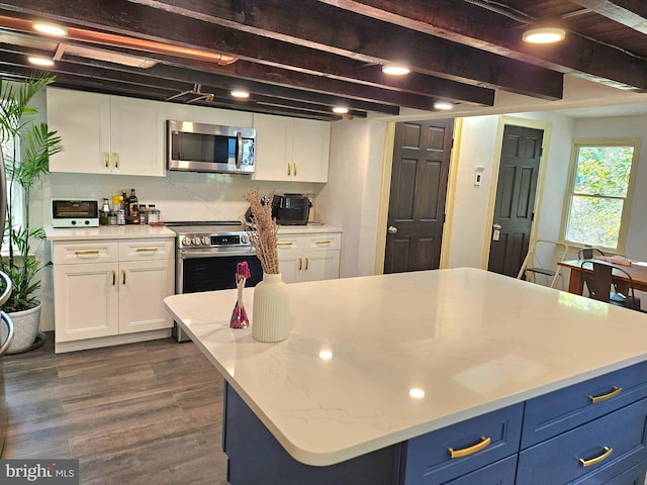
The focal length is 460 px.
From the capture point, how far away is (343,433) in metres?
1.10

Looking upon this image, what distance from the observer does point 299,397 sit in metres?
1.26

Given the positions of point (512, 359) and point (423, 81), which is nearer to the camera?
point (512, 359)

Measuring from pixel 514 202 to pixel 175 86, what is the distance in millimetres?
4158

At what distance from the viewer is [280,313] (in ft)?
5.26

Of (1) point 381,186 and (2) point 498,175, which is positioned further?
(2) point 498,175

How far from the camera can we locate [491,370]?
149cm

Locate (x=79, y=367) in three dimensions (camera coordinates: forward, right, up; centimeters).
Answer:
(337, -178, -91)

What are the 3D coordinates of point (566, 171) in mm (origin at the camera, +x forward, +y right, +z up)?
(6238, 3281, 962)

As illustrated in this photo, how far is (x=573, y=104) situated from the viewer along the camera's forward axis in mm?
2914

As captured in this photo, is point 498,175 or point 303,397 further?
point 498,175

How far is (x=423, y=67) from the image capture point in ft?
7.43

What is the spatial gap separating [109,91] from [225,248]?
1.56 metres

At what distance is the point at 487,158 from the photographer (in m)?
5.20

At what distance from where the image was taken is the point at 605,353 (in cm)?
169

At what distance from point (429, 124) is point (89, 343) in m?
3.71

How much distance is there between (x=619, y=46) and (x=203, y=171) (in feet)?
10.3

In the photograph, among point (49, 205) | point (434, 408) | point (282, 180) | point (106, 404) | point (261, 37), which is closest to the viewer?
point (434, 408)

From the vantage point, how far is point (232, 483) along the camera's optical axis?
200 centimetres

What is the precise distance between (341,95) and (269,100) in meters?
0.89

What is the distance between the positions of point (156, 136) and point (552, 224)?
5109 mm

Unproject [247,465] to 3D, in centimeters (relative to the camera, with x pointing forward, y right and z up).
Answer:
(179, -30, -87)

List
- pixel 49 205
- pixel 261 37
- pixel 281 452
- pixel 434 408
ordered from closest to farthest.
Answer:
pixel 434 408 → pixel 281 452 → pixel 261 37 → pixel 49 205
